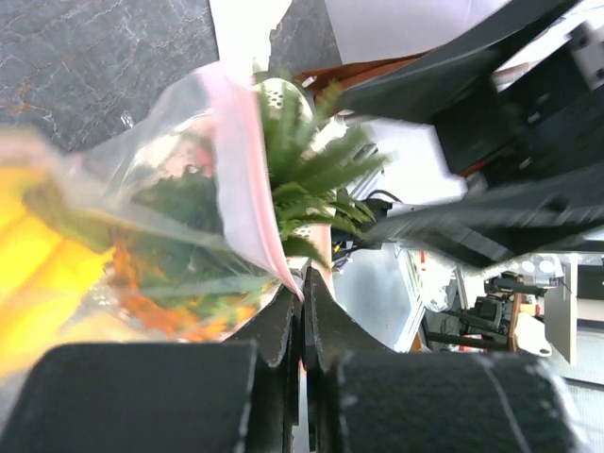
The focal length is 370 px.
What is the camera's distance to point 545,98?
7.73 inches

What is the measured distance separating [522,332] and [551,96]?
3321mm

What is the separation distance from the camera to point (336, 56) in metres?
0.784

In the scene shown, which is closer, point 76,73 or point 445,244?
point 445,244

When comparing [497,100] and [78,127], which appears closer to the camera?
[497,100]

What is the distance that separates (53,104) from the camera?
1.162 ft

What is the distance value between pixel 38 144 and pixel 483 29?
0.379m

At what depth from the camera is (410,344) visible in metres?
1.097

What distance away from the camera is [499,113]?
0.207 metres

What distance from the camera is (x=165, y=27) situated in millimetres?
455

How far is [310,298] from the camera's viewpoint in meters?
0.110

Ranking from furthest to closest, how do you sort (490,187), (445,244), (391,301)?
(391,301)
(490,187)
(445,244)

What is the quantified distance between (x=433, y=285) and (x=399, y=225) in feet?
3.496

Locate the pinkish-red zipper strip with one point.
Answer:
(252,179)

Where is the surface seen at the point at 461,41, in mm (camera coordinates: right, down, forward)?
(82, -99, 194)

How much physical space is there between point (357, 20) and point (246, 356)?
844 millimetres

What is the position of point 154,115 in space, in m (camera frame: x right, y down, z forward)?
(-0.177, -0.130, 0.424)

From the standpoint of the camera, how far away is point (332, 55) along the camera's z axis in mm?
769
